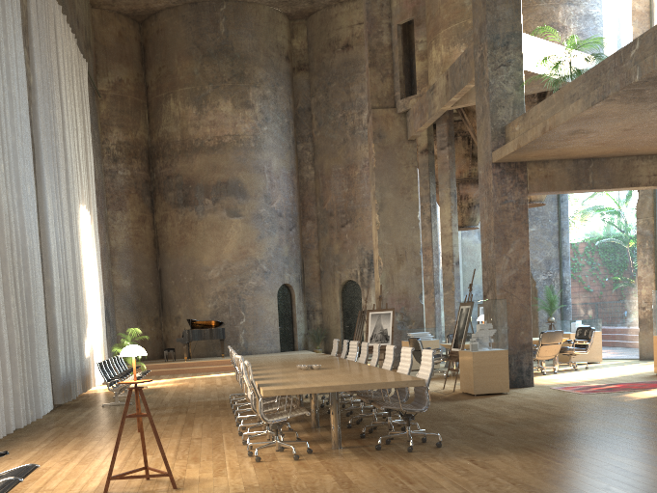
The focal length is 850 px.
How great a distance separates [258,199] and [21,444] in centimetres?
1803

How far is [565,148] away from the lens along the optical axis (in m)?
14.1

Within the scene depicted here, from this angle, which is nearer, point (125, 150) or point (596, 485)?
point (596, 485)

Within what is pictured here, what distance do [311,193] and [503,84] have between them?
1545 centimetres

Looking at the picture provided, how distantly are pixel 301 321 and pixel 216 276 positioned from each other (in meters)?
3.49

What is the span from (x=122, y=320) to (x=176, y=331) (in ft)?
6.14

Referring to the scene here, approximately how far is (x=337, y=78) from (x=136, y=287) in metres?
9.55

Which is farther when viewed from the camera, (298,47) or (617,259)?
(617,259)

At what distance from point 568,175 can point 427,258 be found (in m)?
8.05

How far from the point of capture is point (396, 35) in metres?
22.1

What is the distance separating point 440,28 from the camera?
19578 mm

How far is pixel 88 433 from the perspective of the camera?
11.4m

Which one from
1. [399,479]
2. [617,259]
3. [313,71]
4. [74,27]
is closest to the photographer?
[399,479]

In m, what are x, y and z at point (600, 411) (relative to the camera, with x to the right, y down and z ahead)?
(3.51, 2.13, 11.01)

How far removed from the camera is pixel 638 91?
10720 mm

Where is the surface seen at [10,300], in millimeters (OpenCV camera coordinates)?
(-4537, 744, 11883)

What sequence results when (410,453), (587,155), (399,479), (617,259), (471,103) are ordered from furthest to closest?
1. (617,259)
2. (471,103)
3. (587,155)
4. (410,453)
5. (399,479)

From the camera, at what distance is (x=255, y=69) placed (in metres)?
28.6

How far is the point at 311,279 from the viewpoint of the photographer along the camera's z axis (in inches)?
1179

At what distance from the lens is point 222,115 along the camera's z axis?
92.0 feet

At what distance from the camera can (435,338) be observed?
133 ft

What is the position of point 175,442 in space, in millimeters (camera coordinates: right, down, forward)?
(-1879, 2379, 10102)

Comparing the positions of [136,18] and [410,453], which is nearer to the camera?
[410,453]
